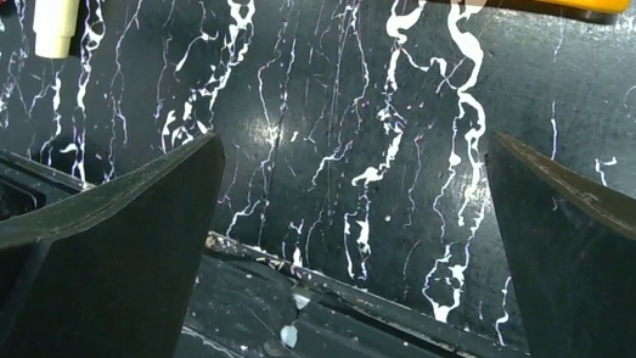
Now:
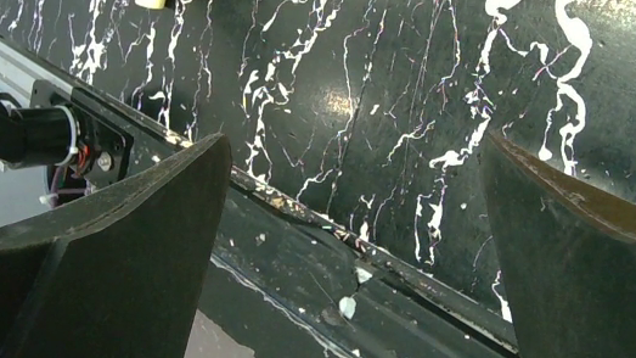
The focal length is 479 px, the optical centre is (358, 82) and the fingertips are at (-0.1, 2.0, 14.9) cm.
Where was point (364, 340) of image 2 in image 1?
out of view
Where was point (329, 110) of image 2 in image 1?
[249, 142]
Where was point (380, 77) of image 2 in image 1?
[296, 104]
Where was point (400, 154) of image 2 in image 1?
[323, 176]
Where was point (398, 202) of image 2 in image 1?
[326, 224]
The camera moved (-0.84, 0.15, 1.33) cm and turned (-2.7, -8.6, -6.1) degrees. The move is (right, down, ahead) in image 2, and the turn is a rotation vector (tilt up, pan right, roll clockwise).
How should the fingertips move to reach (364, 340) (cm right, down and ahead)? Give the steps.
In image 1: out of view, so can't triangulate
Depth: about 33.6 cm
Right of the camera = (x - centre x) * depth / focal length = (364 - 358) * 33.6 / 479 = 0.4 cm
Down from the camera = (y - centre y) * depth / focal length = (340 - 82) * 33.6 / 479 = 18.1 cm
From the fingertips = (right, down, depth) - fingertips = (0.4, 18.1, 33.6) - (-0.1, 2.0, 14.9) = (0.5, 16.1, 18.7) cm
Would closing now pinch that exact spot? no
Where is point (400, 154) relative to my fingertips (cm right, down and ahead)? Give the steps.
In image 1: (323, 176)
Lens distortion: small
Without the rotation = (323, 176) rotated by (2.7, 8.6, 6.1) degrees = (386, 152)
Parallax in x = 386 - 400 = -14 px
Pixels from centre = 386 - 358 = 28 px
Depth = (focal length * move right - pixels from centre * move ahead) / parallax = (479 * (-0.84) - 28 * 1.33) / (-14) = (-402.36 - 37.24) / (-14) = -439.6 / (-14) = 31.4 cm
Right of the camera = (x - centre x) * depth / focal length = (400 - 358) * 31.4 / 479 = 2.8 cm
Down from the camera = (y - centre y) * depth / focal length = (154 - 82) * 31.4 / 479 = 4.7 cm
From the fingertips = (right, down, depth) - fingertips = (2.8, 4.7, 31.4) - (-0.1, 2.0, 14.9) = (2.9, 2.7, 16.5) cm
Would closing now pinch that exact spot? no
